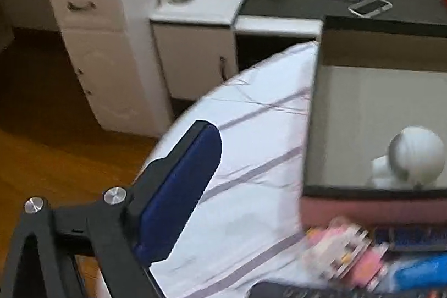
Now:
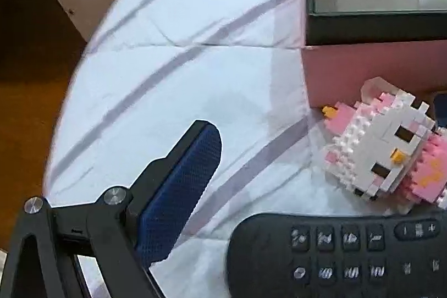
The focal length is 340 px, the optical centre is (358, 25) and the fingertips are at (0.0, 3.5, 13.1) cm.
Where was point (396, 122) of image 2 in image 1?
[347, 240]
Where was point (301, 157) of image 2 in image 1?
[293, 254]
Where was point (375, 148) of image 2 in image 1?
[334, 253]
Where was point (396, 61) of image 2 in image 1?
[352, 209]
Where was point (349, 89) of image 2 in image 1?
[324, 220]
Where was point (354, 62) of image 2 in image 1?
[328, 207]
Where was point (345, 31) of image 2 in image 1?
[323, 192]
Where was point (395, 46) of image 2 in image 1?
[351, 201]
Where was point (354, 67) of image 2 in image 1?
[327, 209]
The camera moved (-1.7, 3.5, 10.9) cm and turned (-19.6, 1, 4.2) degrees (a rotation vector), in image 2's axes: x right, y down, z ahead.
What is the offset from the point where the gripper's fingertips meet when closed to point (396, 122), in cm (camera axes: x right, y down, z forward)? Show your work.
Match in image 1: (347, 240)
Lens distortion: significant, but it mostly cancels in the depth
With the camera's turn undone = (347, 240) rotated by (19.6, -1, -4.2) degrees = (353, 102)
Disparity in x = 353 − 396 = -43 px
Pixels from centre = 353 − 358 = -5 px
Depth = (focal length × move right − pixels from centre × move ahead) ÷ disparity = (340 × (-1.7) − (-5) × 10.9) ÷ (-43) = (-578 − (-54.5)) ÷ (-43) = -523.5 ÷ (-43) = 12.2 cm
Right of the camera = (x − centre x) × depth ÷ focal length = (396 − 358) × 12.2 ÷ 340 = 1.4 cm
Down from the camera = (y − centre y) × depth ÷ focal length = (122 − 25) × 12.2 ÷ 340 = 3.5 cm
Offset = (right, down, depth) − fingertips = (1.4, 3.5, 12.2) − (0.0, 3.5, 13.1) = (1.4, 0.0, -0.9) cm
Between the fingers? yes
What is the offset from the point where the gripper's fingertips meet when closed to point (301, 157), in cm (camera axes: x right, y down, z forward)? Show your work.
Match in image 1: (293, 254)
Lens distortion: too large to triangulate
Depth by eye ≈ 13.5 cm
Right of the camera ≈ -2.4 cm
Down from the camera ≈ 5.6 cm
Offset = (right, down, depth) − fingertips = (-2.4, 5.6, 13.5) − (0.0, 3.5, 13.1) = (-2.4, 2.1, 0.4) cm
Between the fingers? no
